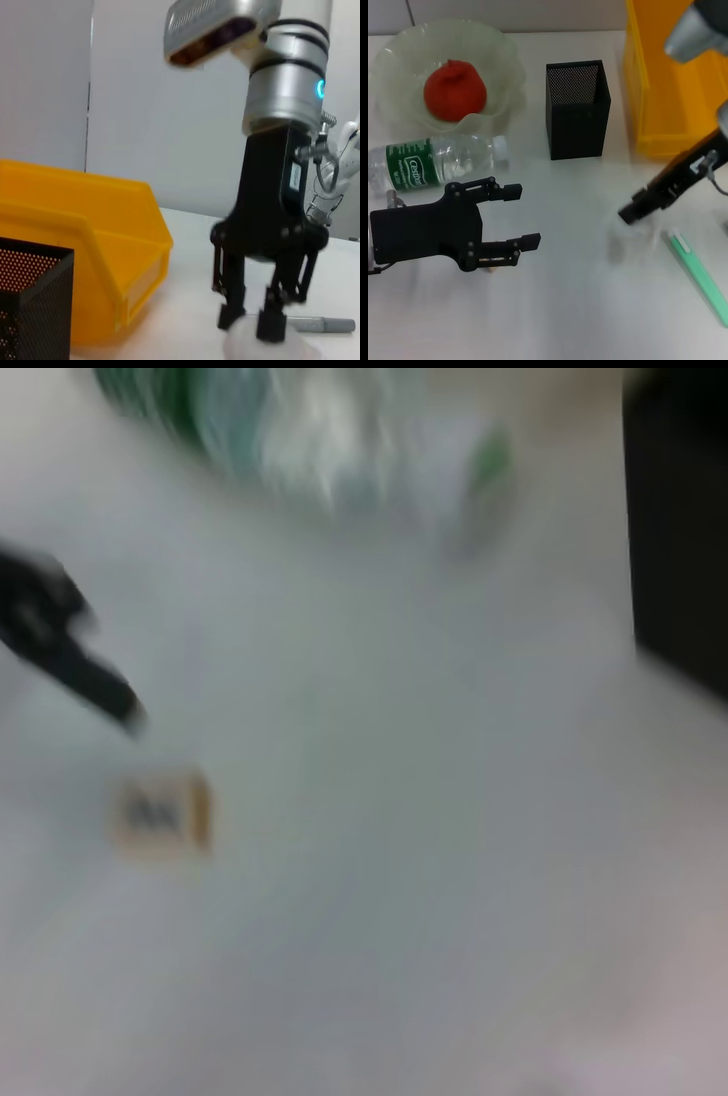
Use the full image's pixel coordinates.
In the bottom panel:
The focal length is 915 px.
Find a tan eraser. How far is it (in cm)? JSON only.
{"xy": [162, 814], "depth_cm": 31.4}
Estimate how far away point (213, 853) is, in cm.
30.4
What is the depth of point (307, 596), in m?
0.321
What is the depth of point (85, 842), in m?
0.324
